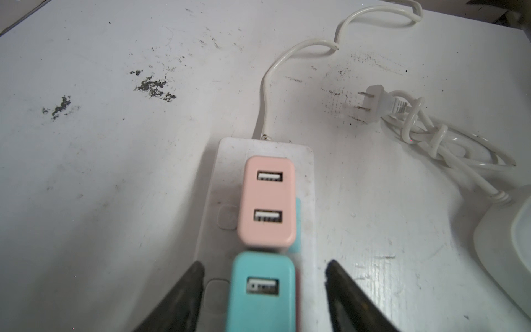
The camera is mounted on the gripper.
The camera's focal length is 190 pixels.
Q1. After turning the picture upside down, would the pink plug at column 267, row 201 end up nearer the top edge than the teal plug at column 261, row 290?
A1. no

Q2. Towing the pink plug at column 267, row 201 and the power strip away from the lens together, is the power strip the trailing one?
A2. no

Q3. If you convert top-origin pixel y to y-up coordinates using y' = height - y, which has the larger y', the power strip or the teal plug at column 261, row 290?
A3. the power strip

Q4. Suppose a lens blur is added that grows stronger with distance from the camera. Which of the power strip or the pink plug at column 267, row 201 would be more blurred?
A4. the power strip

